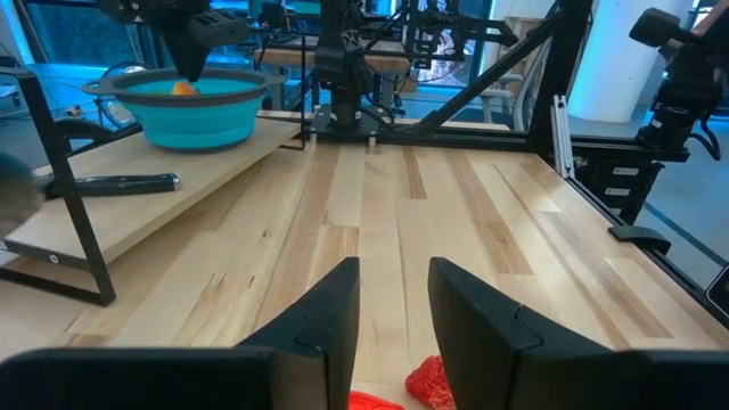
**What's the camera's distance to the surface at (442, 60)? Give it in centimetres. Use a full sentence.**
In this image, the depth of the surface at (442, 60) is roughly 193.2 cm.

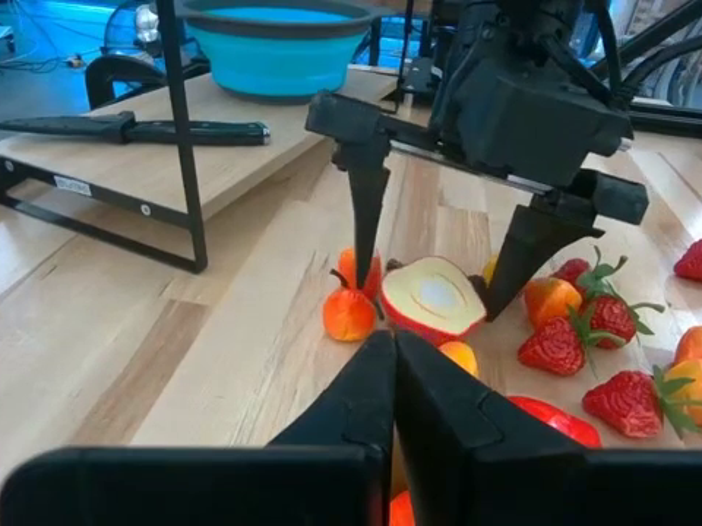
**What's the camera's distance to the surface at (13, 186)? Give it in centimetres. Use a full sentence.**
In this image, the depth of the surface at (13, 186) is roughly 39.8 cm.

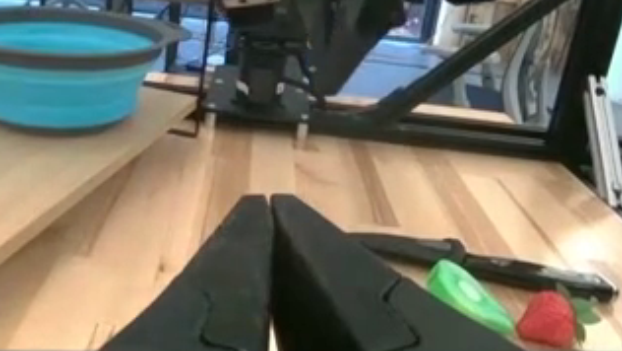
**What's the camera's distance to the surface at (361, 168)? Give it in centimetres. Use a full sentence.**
In this image, the depth of the surface at (361, 168) is roughly 69.5 cm.

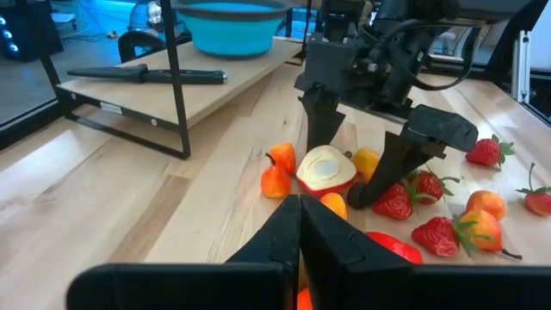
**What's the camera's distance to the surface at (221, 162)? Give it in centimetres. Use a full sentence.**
In this image, the depth of the surface at (221, 162) is roughly 32.7 cm.

